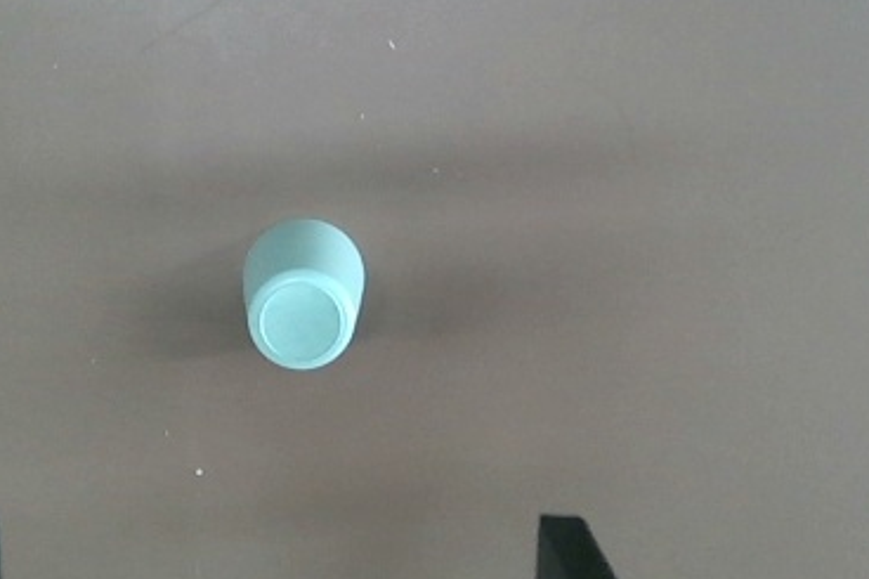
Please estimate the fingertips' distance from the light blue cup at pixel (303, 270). I estimate 32.5 centimeters.
